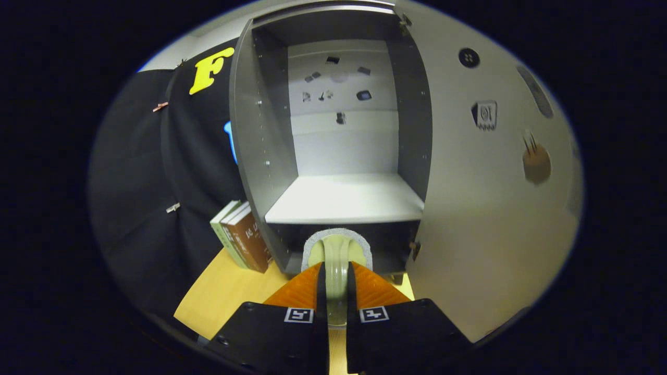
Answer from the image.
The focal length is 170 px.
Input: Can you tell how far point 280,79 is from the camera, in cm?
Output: 37.4 centimetres
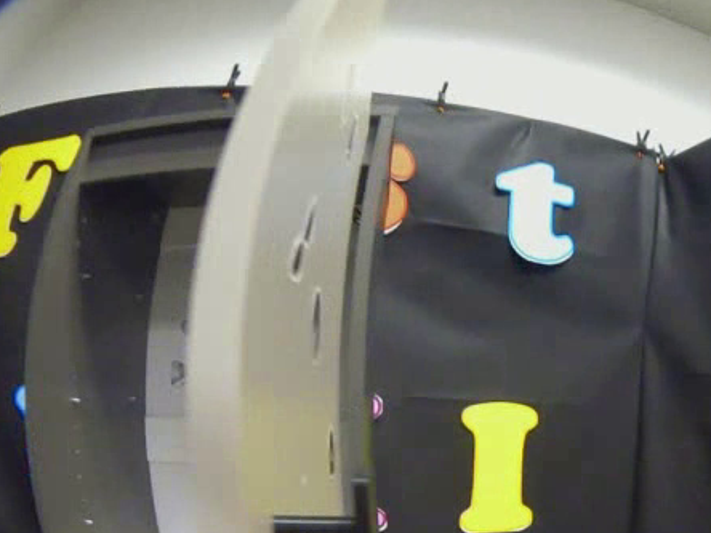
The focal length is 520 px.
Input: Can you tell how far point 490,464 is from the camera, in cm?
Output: 105.5 centimetres
